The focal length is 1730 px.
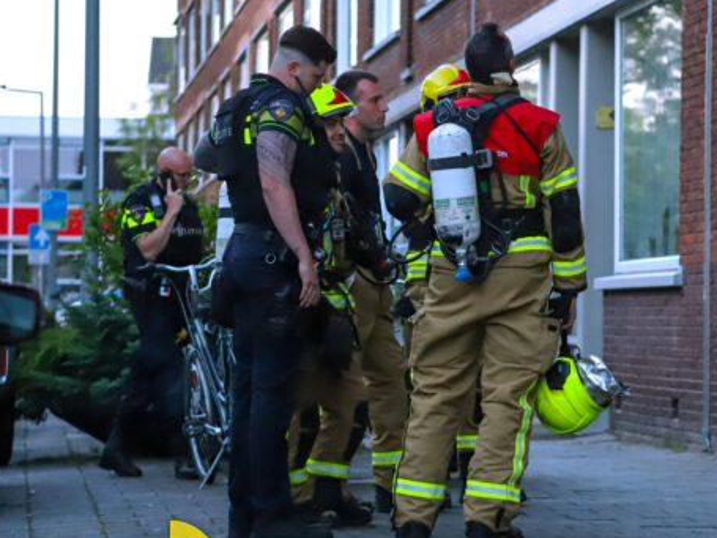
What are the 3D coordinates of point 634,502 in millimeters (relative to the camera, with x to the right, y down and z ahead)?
(1387, 1174, 8664)

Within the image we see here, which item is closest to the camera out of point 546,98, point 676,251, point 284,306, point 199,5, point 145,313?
point 284,306

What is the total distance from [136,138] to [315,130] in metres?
46.5

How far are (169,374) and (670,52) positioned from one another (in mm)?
4774

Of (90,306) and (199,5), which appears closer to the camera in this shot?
(90,306)

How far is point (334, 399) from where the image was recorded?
7.70 meters

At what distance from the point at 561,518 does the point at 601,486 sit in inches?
64.8

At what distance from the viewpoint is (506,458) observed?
22.3 feet

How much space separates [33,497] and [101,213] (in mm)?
4490

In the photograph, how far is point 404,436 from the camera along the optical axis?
7670 mm

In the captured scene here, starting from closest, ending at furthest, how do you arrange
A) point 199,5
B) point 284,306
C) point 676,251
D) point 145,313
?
point 284,306 < point 145,313 < point 676,251 < point 199,5

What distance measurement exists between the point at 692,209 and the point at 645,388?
1658 millimetres

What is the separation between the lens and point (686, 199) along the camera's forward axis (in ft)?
40.2

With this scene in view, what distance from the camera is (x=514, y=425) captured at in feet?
22.4

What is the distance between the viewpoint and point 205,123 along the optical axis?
45764 millimetres

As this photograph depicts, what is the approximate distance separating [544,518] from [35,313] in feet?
15.7

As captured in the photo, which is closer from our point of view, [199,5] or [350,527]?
[350,527]

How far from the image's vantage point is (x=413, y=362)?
23.4ft

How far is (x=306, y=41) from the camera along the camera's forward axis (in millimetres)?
7239

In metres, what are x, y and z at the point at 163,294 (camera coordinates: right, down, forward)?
(-1.17, 0.15, 10.40)

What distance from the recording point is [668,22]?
1298cm

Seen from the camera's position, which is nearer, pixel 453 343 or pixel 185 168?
pixel 453 343

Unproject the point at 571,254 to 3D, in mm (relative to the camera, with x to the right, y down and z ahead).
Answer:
(855, -57, 6913)
